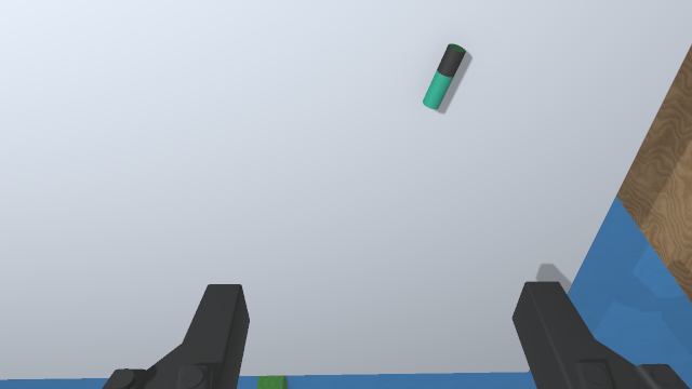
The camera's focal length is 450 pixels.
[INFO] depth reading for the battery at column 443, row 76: 13 in
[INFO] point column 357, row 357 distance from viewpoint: 25 in
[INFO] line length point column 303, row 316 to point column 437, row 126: 12 in
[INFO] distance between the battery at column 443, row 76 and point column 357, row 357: 18 in
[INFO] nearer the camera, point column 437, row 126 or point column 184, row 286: Point column 437, row 126
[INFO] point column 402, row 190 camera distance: 17 in
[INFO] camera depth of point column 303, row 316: 23 in
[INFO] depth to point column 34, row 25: 13 in
